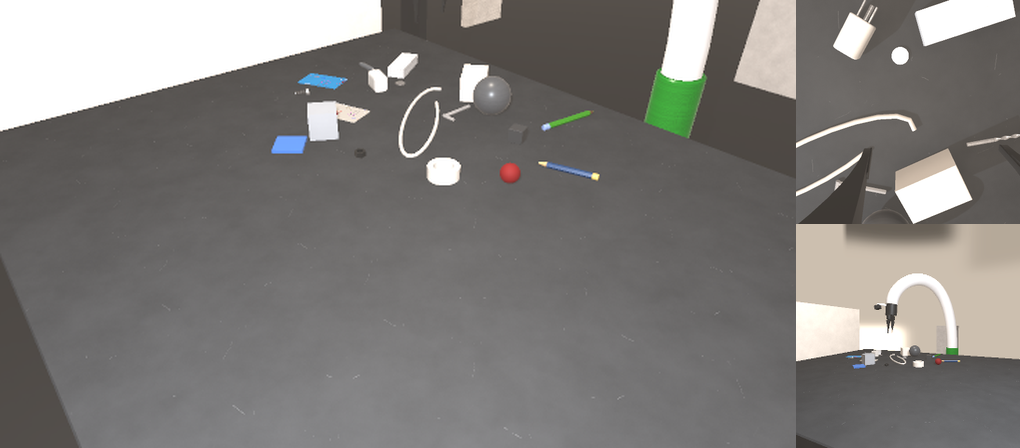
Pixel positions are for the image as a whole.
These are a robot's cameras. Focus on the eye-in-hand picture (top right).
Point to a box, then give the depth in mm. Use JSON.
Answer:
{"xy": [930, 186], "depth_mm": 266}

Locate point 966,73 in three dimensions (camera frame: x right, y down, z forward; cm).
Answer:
(6.5, -4.2, 28.1)

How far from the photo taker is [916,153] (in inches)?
11.99

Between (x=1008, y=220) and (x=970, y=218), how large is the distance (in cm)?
5.1

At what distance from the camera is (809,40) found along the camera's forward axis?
0.869ft

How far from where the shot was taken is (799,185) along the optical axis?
1.021ft

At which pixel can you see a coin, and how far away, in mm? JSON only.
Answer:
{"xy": [900, 55], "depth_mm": 271}

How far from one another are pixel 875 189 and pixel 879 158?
0.136 feet

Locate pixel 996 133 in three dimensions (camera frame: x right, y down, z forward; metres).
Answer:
(0.105, 0.026, 0.301)

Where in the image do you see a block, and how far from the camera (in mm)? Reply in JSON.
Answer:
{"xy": [966, 13], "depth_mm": 246}

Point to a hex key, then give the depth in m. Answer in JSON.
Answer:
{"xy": [868, 188], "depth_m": 0.310}

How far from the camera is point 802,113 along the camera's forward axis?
28.6cm

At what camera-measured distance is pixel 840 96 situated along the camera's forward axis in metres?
0.28

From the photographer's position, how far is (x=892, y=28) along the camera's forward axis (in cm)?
26.5

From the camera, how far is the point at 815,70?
0.27m

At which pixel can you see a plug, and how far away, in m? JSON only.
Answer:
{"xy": [855, 33], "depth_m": 0.235}

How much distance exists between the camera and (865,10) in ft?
0.85
